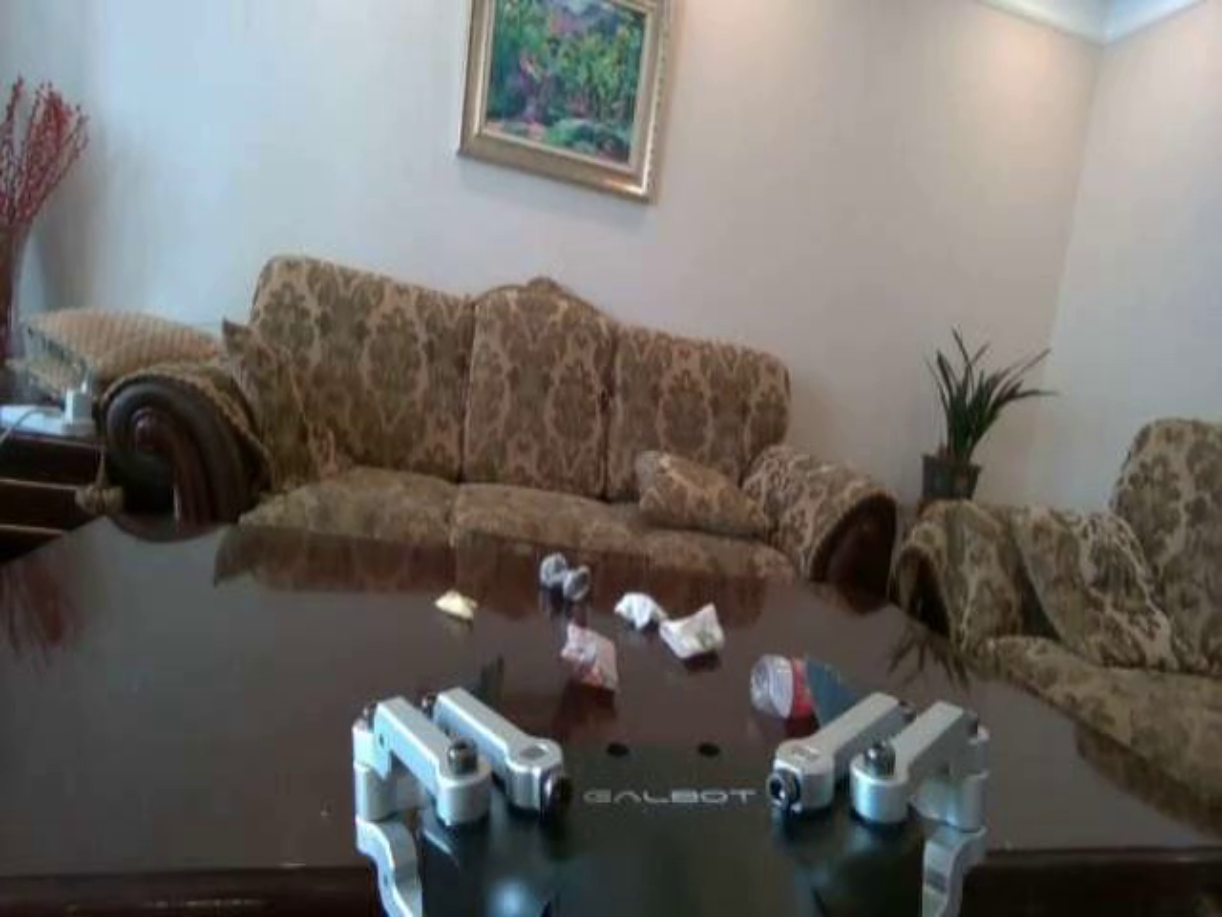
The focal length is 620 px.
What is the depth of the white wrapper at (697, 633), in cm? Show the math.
Actual size ≈ 8.8 cm
Edge pixels: (668, 645), (718, 626)
Size in pixels = √((718 - 668)² + (645 - 626)²) = 53 px
Depth = focal length · actual size / size in pixels = 620 · 8.8 / 53 = 102.9 cm
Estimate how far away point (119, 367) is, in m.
1.820
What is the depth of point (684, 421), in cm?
246.2
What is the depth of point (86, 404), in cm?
164.1
